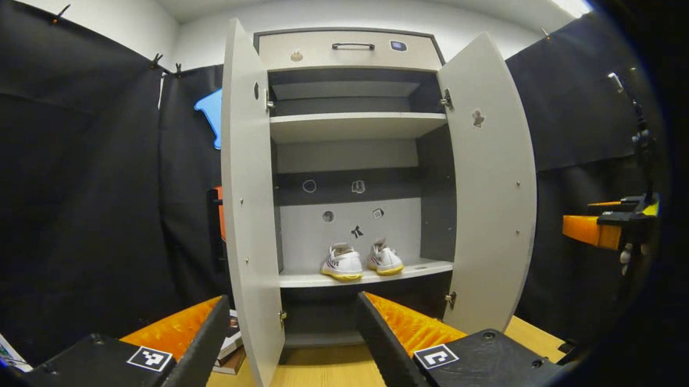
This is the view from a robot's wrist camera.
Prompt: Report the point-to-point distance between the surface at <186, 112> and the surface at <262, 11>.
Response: About 137.5 cm

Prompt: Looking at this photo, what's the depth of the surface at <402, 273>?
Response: About 57.3 cm

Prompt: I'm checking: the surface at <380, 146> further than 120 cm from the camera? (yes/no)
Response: No

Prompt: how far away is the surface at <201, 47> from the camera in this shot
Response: About 139.5 cm

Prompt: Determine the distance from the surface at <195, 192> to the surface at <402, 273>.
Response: About 85.8 cm

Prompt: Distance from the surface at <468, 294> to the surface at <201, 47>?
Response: About 226.8 cm

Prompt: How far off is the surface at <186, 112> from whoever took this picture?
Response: About 91.8 cm

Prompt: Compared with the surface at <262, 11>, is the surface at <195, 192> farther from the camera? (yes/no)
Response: No

